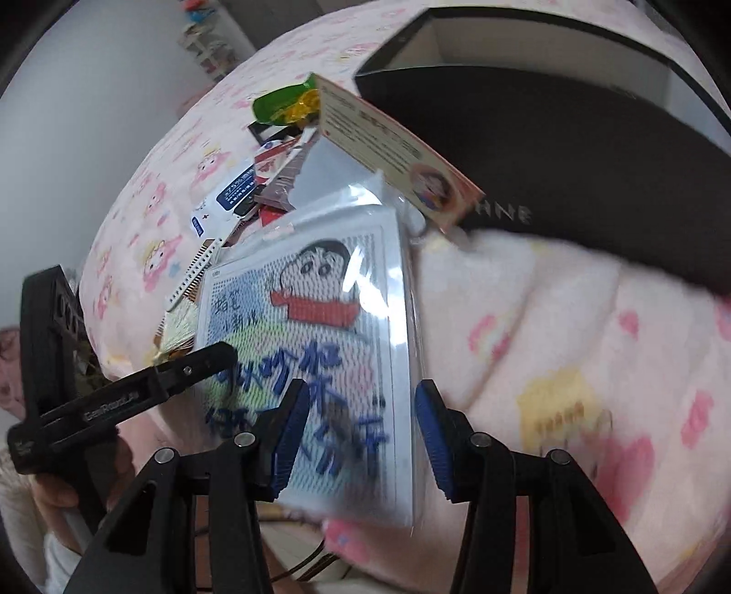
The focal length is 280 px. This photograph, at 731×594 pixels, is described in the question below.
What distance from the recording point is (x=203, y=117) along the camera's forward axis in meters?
0.510

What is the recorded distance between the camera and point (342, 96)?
11.1 cm

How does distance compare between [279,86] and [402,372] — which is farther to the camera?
[279,86]

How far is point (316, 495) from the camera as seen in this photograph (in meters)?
0.125

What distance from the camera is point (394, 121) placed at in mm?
110

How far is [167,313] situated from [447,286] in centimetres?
24.3

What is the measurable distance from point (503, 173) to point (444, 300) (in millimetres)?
78

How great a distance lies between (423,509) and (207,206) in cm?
33.9

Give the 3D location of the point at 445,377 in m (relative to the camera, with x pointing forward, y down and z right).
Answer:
(0.133, 0.032, 0.041)

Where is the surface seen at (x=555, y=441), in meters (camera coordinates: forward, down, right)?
(0.095, 0.058, 0.088)

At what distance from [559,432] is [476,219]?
0.437ft

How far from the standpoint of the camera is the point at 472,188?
116 mm

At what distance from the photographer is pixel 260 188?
0.798 ft

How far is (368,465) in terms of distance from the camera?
0.121 meters

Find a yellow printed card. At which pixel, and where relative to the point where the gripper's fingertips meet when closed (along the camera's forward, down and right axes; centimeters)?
(392, 145), offset (-0.3, -12.2, 1.5)

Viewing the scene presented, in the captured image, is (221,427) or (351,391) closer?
(351,391)

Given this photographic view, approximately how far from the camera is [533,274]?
137mm

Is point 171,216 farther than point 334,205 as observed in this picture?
Yes

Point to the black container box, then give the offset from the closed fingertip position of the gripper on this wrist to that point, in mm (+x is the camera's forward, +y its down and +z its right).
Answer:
(571, 151), offset (-43, -110, 96)
